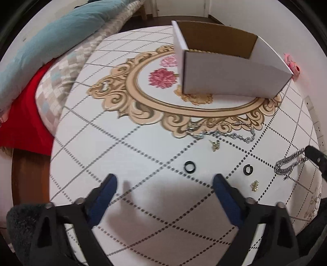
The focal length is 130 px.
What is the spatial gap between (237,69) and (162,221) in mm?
191

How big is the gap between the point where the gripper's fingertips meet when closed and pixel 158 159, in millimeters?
15

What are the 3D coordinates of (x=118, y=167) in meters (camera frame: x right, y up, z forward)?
(-0.053, -0.032, 0.137)

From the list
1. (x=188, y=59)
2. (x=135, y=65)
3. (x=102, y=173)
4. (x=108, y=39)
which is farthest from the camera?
(x=108, y=39)

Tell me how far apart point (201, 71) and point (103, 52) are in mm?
259

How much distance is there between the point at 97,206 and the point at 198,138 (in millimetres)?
123

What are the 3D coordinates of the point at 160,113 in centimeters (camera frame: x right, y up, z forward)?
(-0.5, 3.3, 15.6)

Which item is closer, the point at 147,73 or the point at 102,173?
the point at 102,173

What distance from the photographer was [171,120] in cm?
15.2

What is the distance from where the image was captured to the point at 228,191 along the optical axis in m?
0.080

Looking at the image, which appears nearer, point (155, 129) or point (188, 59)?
point (188, 59)

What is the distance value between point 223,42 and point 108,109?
24.0 centimetres

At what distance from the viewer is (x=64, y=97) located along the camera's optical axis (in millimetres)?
212

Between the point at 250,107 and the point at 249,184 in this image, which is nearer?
the point at 249,184

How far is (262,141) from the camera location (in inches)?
5.26

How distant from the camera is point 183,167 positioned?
132mm

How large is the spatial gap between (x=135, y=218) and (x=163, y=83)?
182mm

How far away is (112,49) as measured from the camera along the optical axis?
0.231 meters

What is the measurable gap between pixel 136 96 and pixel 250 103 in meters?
0.174

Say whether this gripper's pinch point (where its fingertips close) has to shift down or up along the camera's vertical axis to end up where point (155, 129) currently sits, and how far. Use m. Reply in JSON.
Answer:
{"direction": "up", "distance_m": 0.045}

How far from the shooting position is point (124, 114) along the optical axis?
160mm

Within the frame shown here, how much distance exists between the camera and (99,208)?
0.070 metres

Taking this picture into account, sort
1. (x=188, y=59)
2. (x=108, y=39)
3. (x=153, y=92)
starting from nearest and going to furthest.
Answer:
(x=188, y=59) < (x=153, y=92) < (x=108, y=39)

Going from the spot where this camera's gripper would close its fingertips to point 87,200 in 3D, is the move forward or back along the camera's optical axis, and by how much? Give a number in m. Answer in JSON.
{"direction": "back", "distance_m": 0.067}

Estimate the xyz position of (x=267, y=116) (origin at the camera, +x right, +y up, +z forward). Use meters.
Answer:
(0.161, 0.035, 0.145)

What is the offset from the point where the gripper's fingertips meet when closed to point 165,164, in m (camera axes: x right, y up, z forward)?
(0.001, 0.007, 0.004)

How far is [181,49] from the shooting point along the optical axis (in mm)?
101
